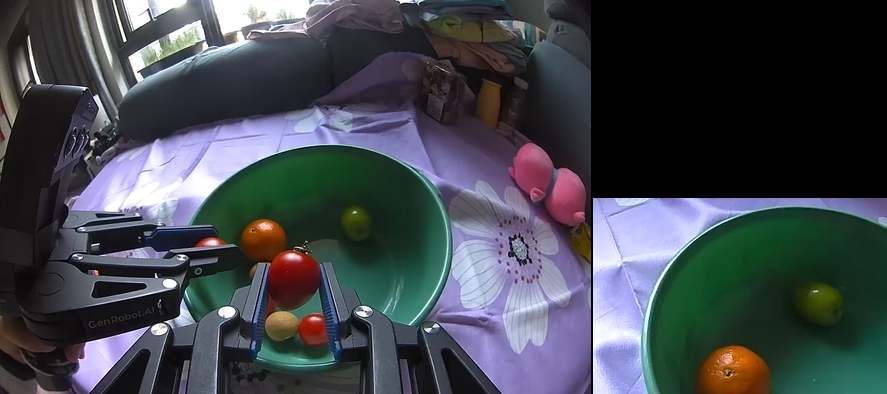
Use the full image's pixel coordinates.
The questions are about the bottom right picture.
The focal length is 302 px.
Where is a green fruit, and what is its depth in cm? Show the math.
Location: (817, 303)
Endpoints: (792, 300), (843, 307)
Size in the image = sqrt((843 - 792)^2 + (307 - 300)^2) = 51 px
Physical size ≈ 3.9 cm
Distance = focal length * physical size / size in the image = 302 * 3.9 / 51 = 23.1 cm
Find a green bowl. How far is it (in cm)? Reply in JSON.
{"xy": [692, 288], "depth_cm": 17.7}
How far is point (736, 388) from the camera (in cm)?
16.3
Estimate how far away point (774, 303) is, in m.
0.236
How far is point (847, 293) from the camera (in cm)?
23.9
